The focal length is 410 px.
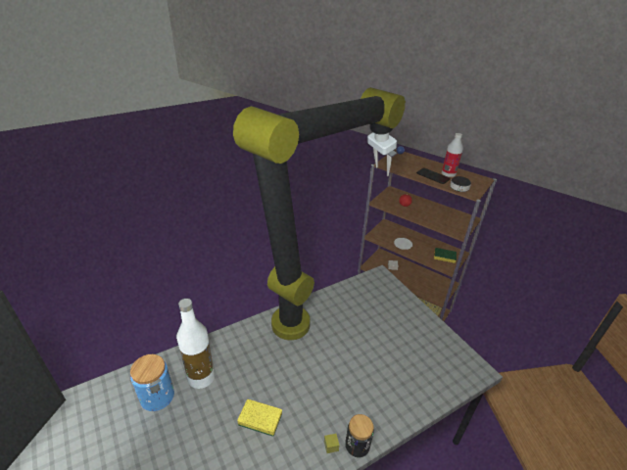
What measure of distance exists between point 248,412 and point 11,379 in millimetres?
532

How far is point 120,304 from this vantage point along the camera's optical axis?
7.916 ft

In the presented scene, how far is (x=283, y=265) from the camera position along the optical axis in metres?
1.123

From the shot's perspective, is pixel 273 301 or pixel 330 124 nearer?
pixel 330 124

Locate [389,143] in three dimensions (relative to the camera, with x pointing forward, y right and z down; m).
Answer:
(1.290, 0.237, -0.286)

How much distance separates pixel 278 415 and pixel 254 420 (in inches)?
2.49

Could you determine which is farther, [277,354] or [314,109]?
[277,354]

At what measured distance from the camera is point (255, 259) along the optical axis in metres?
2.769

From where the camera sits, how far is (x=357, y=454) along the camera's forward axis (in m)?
1.004

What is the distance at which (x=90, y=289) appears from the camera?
250.0 cm

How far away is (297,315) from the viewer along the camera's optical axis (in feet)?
4.175

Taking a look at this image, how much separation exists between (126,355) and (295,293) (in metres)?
1.402

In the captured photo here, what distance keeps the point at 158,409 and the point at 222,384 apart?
17.7 centimetres

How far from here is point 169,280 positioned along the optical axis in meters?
2.584

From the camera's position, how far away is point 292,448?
40.50 inches

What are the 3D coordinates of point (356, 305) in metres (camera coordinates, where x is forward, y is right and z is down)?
(1.427, 0.147, 0.241)
